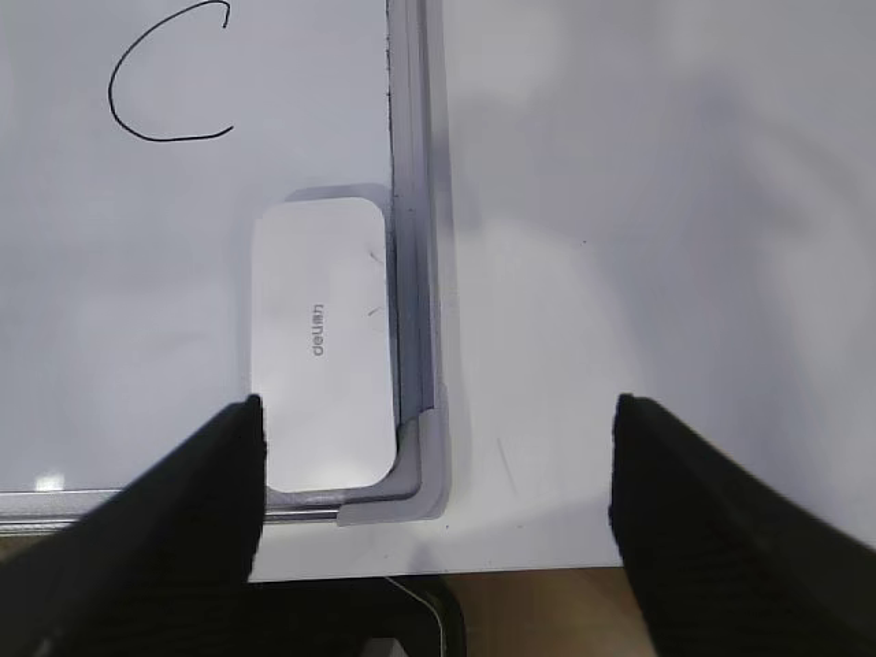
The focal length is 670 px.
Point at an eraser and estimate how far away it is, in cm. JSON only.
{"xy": [325, 342], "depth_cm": 29.5}
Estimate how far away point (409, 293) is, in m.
0.33
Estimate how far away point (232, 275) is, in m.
0.34
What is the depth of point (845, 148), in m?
0.34
